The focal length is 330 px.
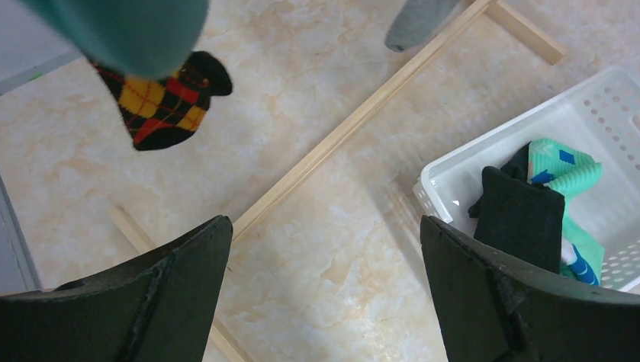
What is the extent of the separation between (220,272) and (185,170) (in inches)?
13.57

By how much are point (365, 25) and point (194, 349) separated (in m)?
0.50

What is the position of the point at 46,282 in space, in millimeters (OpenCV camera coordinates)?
(-345, 128, 415)

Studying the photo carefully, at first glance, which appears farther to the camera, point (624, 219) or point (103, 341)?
point (624, 219)

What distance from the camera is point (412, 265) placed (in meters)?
0.41

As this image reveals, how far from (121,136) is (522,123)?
20.83 inches

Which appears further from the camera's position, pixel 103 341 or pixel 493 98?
pixel 493 98

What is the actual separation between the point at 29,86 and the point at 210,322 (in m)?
0.56

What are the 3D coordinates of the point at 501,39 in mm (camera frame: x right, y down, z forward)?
(274, -214, 490)

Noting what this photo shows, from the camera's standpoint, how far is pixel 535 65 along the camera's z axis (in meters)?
0.48

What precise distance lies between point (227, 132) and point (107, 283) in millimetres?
404

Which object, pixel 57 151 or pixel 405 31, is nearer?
pixel 405 31

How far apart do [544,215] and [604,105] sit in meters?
0.21

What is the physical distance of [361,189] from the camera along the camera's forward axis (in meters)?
0.44

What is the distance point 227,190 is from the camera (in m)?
0.44

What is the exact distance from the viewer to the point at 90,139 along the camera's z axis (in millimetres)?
459

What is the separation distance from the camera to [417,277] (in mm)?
409

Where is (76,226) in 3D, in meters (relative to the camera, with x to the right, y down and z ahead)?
(-0.318, 0.060, 0.431)

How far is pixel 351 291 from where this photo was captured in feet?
1.33

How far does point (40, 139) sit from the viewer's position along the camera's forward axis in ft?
1.51

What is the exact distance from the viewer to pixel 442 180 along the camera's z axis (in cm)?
43.6

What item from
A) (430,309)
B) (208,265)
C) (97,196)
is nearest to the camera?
(208,265)

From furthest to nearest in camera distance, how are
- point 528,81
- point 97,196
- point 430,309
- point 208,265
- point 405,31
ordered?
point 528,81, point 97,196, point 430,309, point 405,31, point 208,265
